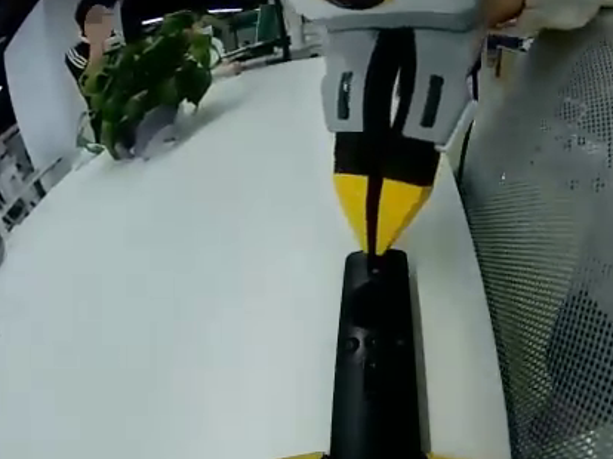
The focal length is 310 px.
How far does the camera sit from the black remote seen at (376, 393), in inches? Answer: Its depth is about 4in.
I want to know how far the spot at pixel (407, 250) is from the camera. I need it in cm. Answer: It's roughly 20cm from the lens.
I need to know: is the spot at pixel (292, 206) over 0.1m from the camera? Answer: yes
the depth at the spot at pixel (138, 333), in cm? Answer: Depth: 19cm.
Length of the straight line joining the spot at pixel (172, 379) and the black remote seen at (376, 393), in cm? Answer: Somewhere around 12cm.
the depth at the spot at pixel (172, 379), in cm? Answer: Estimated at 16cm.
